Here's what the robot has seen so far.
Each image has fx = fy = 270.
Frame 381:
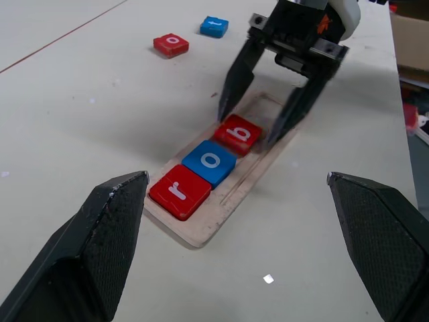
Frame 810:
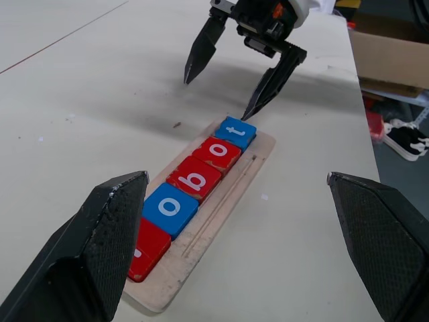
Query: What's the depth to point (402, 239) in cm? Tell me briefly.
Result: 6.3 centimetres.
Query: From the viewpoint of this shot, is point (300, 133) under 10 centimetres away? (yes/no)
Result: No
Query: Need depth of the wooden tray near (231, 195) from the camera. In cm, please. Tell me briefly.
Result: The depth is 19.8 centimetres.
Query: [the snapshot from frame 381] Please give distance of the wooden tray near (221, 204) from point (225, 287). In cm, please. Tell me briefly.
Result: approx 5.2 centimetres
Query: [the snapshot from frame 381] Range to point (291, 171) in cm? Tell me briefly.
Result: I'd estimate 20.9 centimetres.
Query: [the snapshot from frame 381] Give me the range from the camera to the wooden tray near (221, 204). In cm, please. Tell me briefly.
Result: 18.0 centimetres or so.
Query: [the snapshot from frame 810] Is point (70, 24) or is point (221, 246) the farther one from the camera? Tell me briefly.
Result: Point (70, 24) is deeper.
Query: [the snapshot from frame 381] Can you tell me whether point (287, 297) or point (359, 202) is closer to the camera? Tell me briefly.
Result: Closer: point (359, 202)
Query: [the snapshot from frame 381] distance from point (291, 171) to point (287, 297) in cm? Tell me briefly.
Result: Somewhere around 9.4 centimetres.
